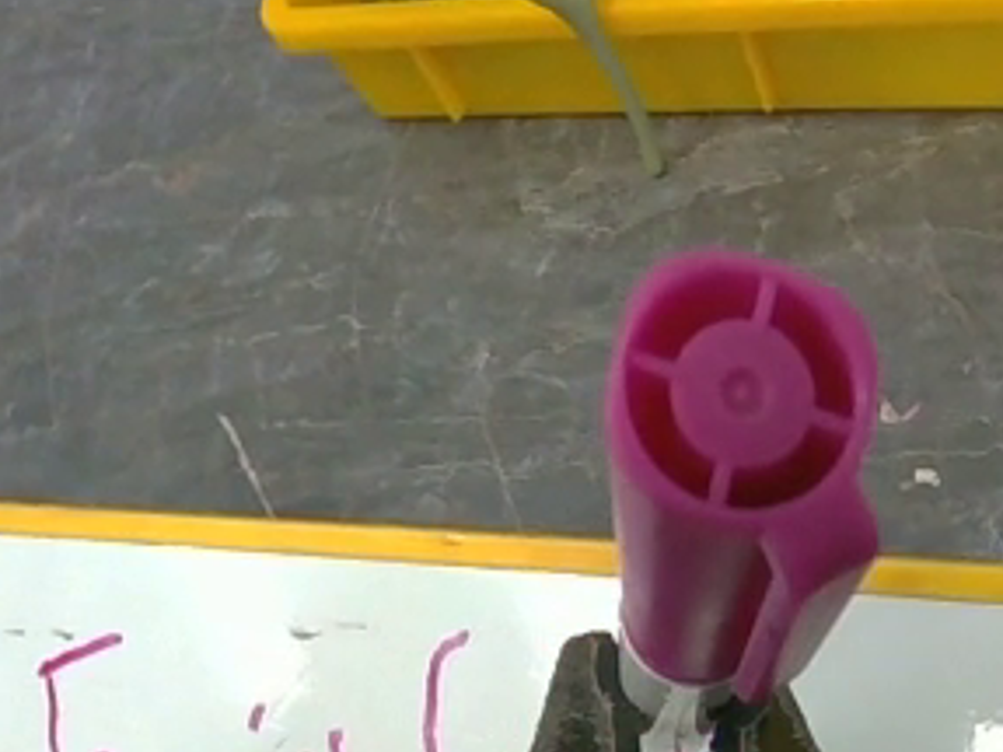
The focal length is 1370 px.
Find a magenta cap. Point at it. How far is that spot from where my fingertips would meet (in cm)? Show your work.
Where the fingertips would meet: pixel (683, 681), depth ~ 14.9 cm
Magenta cap: pixel (746, 379), depth ~ 6.1 cm
Forward = object depth - fingertip depth = 6.1 - 14.9 = -8.8 cm
Right of the fingertips ~ 0.4 cm
Down from the fingertips ~ -2.4 cm
Total distance = sqrt(forward**2 + right**2 + down**2) = sqrt((-8.8)**2 + 0.4**2 + (-2.4)**2) = 9.1 cm
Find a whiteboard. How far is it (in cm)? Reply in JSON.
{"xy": [47, 718], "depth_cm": 26.5}
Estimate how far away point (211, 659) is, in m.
0.252
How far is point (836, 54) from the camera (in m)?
0.431
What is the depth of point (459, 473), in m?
0.441
